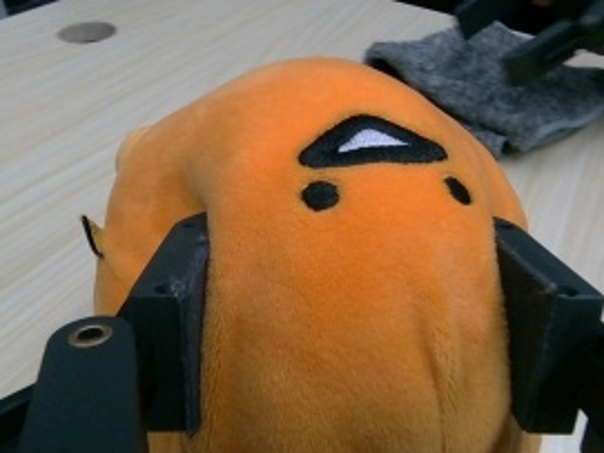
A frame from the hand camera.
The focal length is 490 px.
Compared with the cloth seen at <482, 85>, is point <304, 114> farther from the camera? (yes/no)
No.

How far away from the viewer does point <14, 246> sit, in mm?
Roughly 239 millimeters.

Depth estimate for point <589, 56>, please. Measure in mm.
Roughly 419 millimeters.

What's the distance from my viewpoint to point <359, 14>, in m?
Roughly 0.479 meters.

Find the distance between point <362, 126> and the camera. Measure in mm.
Roughly 90 millimeters.

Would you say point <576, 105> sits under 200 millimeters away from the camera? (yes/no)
No.

